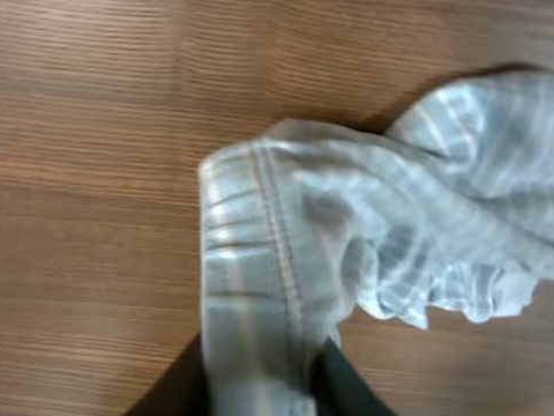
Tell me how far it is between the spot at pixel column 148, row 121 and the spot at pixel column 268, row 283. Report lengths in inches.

around 4.4 in

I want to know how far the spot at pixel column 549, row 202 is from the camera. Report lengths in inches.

around 7.5 in

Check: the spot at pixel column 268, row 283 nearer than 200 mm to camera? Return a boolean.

true

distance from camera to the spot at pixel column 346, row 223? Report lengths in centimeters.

around 17.2 cm

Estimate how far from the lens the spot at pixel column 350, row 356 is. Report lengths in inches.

around 10.5 in

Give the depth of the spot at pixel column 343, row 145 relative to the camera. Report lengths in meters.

around 0.166 m

